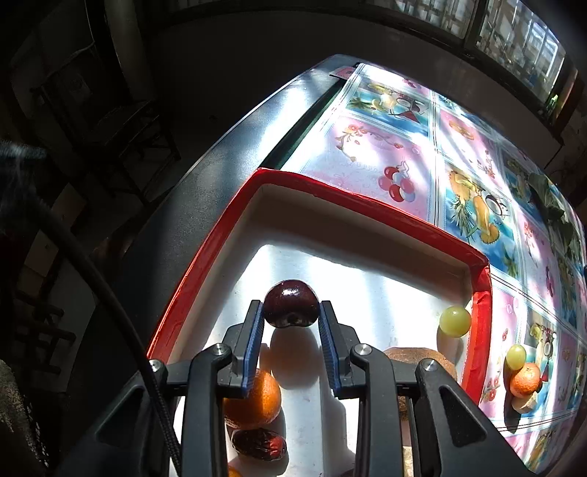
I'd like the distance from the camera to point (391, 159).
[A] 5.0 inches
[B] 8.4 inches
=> [B] 8.4 inches
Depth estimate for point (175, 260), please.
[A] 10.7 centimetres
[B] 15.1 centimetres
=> [B] 15.1 centimetres
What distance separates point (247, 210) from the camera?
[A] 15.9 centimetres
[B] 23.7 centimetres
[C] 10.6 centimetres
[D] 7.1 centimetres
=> [A] 15.9 centimetres
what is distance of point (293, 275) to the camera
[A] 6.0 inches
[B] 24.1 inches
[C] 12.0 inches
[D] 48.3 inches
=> [A] 6.0 inches
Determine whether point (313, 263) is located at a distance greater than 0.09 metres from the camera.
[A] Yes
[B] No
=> [A] Yes
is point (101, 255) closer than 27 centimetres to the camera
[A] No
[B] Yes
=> [A] No
